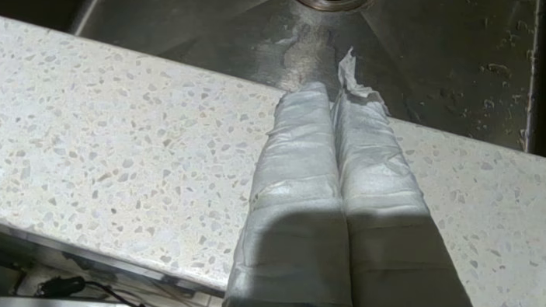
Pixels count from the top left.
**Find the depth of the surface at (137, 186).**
Estimated at 21.6 cm.

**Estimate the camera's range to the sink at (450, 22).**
I'd estimate 54.0 cm.

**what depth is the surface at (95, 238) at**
Depth: 20.8 cm.

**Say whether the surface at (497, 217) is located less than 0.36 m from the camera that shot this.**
yes

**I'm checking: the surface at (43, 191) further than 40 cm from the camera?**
no

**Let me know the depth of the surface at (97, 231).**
It's 20.9 cm away.

